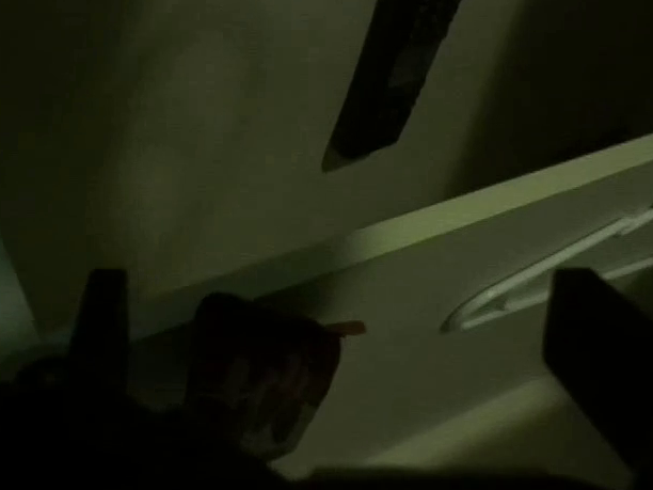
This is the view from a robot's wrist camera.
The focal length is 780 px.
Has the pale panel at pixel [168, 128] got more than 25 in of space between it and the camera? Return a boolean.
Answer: False
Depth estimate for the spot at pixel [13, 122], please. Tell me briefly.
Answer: Roughly 15.1 in from the viewpoint.
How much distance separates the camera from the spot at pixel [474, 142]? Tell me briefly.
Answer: 28.0 in or so.
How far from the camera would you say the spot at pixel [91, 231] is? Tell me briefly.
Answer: About 19.7 in from the camera.
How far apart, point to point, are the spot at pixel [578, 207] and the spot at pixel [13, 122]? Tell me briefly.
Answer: About 10.9 in apart.
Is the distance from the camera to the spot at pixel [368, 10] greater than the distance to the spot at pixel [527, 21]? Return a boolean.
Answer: False
